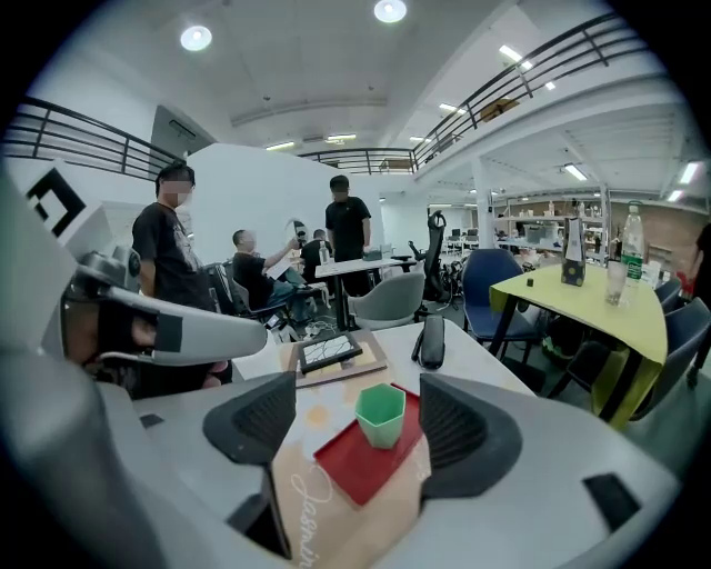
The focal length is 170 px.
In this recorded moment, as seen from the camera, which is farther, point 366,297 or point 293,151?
point 293,151

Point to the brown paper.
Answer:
(302, 506)

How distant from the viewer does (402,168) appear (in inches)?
165.75

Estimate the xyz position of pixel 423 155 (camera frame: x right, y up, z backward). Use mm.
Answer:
(1851, 3670, -3654)

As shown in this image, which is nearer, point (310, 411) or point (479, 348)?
point (310, 411)

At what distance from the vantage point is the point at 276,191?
239.4cm

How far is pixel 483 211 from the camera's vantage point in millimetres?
2467

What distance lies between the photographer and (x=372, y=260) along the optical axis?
1539mm

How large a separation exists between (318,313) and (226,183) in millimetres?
2496

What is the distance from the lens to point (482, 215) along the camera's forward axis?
251.2 centimetres

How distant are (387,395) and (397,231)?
17.482 ft

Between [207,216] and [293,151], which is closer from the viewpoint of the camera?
[207,216]

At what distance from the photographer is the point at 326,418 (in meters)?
0.266

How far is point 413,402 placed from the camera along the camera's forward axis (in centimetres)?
26.6

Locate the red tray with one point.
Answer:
[353,466]

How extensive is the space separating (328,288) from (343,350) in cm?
218.1

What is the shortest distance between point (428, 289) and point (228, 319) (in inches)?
63.50

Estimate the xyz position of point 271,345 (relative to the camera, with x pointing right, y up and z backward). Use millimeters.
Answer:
(-200, -131, -367)

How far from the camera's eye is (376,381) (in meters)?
0.340

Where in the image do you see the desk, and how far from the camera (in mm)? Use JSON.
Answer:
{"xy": [489, 357], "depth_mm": 325}
